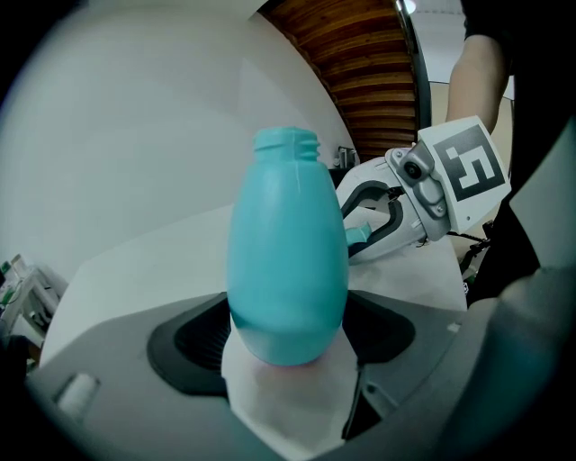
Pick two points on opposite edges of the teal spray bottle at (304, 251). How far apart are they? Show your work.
True size ≈ 6.0 cm
Endpoints: (230, 228), (348, 265)
Size in the image = √((348 - 230)² + (265 - 228)²) = 124 px
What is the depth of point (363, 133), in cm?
212.3
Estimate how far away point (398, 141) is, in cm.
177.0
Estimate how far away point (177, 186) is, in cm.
78.6
